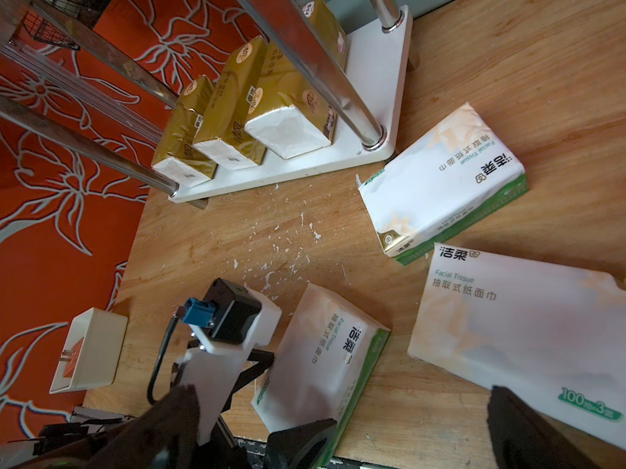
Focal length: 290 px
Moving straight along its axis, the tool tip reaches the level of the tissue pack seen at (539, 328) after 8.4 cm.
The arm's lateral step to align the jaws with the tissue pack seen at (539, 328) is 12.4 cm to the right.
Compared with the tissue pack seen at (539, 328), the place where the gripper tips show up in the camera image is lower.
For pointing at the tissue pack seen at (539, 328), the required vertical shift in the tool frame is down.
